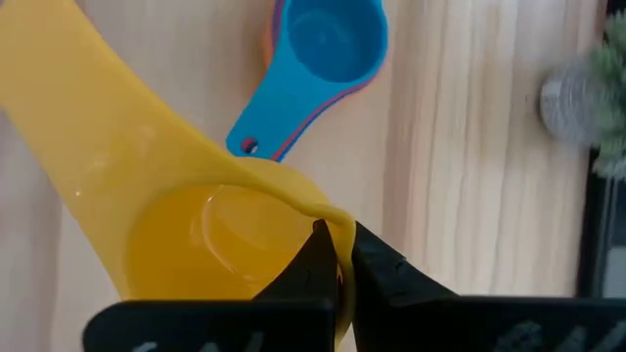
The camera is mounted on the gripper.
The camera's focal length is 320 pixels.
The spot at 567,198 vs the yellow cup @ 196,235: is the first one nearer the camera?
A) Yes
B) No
B)
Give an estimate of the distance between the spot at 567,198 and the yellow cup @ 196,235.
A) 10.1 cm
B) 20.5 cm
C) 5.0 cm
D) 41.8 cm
D)
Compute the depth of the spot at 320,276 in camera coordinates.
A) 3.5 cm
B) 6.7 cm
B)
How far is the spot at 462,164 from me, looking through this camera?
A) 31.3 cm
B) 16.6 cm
A)
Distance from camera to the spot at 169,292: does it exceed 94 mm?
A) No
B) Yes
B)
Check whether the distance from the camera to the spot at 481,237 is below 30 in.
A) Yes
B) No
A)
